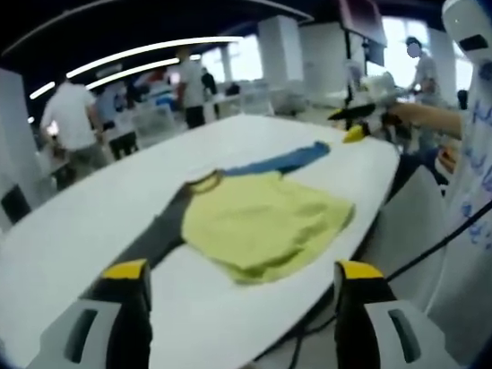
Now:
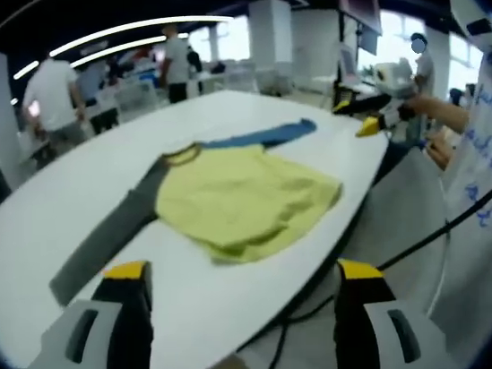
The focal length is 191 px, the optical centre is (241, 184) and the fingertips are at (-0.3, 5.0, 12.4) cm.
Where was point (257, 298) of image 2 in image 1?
[275, 313]
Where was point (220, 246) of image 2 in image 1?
[242, 268]
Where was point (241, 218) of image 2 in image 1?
[260, 241]
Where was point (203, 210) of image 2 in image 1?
[226, 235]
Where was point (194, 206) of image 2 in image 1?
[217, 232]
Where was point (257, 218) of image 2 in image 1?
[275, 241]
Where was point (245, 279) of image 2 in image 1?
[263, 298]
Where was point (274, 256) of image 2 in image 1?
[291, 276]
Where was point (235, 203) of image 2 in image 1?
[254, 228]
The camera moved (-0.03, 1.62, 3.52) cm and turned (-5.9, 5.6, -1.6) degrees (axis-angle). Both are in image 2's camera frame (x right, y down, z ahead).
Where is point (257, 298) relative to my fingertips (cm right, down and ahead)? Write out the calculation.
In image 1: (275, 313)
Lens distortion: too large to triangulate
Estimated depth: about 22.9 cm
Right of the camera: about 2.3 cm
Down from the camera: about 15.7 cm
Offset = (right, down, depth) - fingertips = (2.3, 15.7, 22.9) - (-0.3, 5.0, 12.4) = (2.6, 10.7, 10.5) cm
Between the fingers? no
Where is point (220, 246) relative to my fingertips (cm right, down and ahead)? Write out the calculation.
In image 1: (242, 268)
Lens distortion: small
With the camera's turn undone = (242, 268) rotated by (5.9, -5.6, 1.6) degrees = (222, 246)
Shift in x = 222 - 220 = 2 px, too small to triangulate
Estimated depth: about 27.3 cm
Right of the camera: about -3.0 cm
Down from the camera: about 9.2 cm
Offset = (right, down, depth) - fingertips = (-3.0, 9.2, 27.3) - (-0.3, 5.0, 12.4) = (-2.7, 4.2, 14.9) cm
Between the fingers? no
